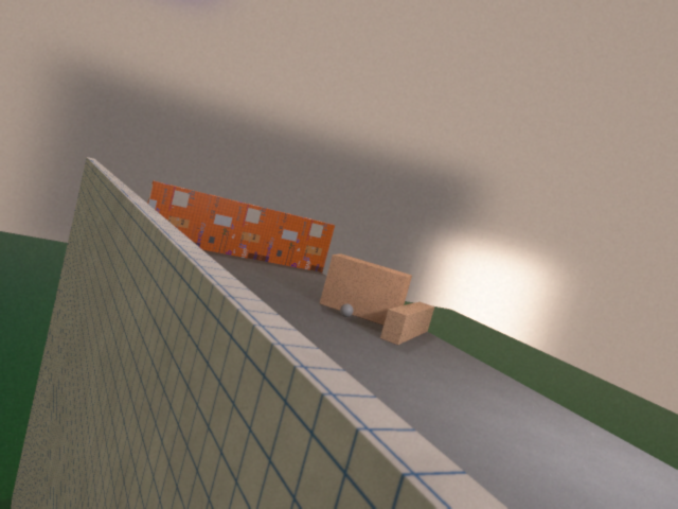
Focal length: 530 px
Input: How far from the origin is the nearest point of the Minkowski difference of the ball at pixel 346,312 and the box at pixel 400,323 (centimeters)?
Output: 9.8
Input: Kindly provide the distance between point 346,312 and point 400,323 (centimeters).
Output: 15.5
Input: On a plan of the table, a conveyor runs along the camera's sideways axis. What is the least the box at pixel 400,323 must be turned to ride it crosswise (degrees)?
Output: 23
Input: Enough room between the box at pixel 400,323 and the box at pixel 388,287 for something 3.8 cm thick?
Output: No.
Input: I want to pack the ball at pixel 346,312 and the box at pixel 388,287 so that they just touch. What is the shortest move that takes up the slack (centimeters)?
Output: 2.8
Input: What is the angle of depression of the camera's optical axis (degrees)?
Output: 5
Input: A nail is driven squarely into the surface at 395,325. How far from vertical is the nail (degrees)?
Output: 90
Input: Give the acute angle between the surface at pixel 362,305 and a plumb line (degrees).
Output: 0
